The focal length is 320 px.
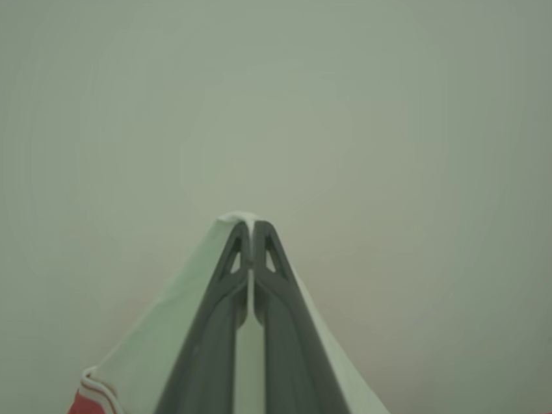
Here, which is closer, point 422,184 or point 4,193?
point 4,193

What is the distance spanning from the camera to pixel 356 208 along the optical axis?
32.6cm

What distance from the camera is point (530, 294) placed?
1.583 feet

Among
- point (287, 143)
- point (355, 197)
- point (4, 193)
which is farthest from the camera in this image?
point (355, 197)

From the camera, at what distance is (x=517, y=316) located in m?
0.475

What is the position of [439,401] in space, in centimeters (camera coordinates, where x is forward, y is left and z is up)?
(41.9, -22.3, -26.5)

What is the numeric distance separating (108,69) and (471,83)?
1.214ft

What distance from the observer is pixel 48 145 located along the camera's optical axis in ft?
0.698

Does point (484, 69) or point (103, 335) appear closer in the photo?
point (103, 335)

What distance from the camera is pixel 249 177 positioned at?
0.911ft

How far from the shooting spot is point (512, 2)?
0.380 metres

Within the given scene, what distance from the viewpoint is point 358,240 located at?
0.332m

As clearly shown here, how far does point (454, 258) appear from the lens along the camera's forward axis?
0.394 metres

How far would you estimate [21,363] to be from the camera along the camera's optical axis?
0.708 ft

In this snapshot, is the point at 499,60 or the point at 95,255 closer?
the point at 95,255

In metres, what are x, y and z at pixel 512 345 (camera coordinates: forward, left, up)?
(0.475, -0.356, -0.209)

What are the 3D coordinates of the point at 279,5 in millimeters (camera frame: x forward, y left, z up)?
(304, -4, 192)

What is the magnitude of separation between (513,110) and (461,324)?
27.3 centimetres

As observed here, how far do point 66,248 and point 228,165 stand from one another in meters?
0.145

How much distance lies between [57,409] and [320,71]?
1.253 ft

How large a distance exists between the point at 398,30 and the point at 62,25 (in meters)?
0.302

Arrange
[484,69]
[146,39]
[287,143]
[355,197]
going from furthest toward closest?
[484,69] > [355,197] > [287,143] > [146,39]

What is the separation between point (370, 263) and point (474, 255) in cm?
17.2
